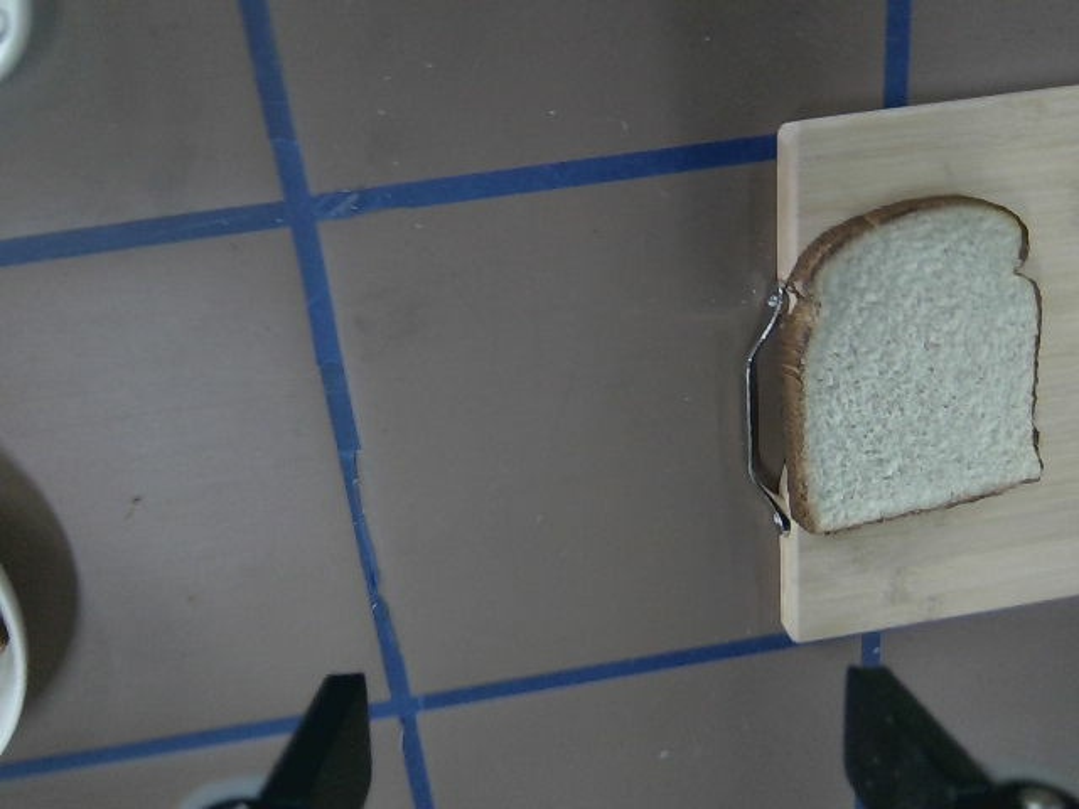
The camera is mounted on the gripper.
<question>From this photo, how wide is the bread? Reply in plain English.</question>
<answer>Around 10.7 centimetres across.</answer>
